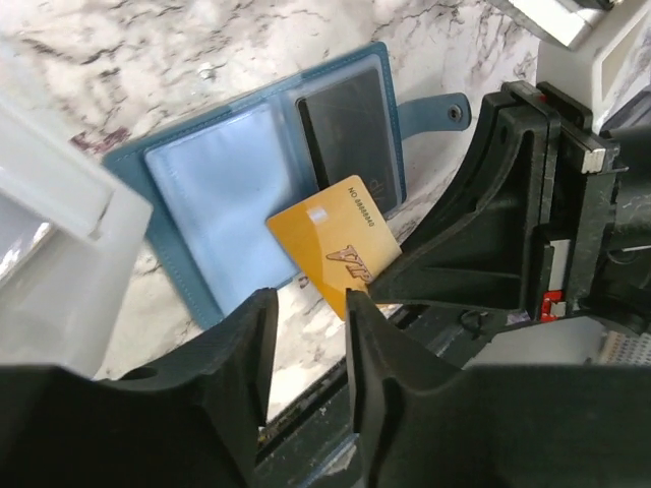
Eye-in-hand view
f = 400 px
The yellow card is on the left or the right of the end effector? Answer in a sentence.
I'm going with right.

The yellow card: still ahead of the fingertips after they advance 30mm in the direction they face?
Yes

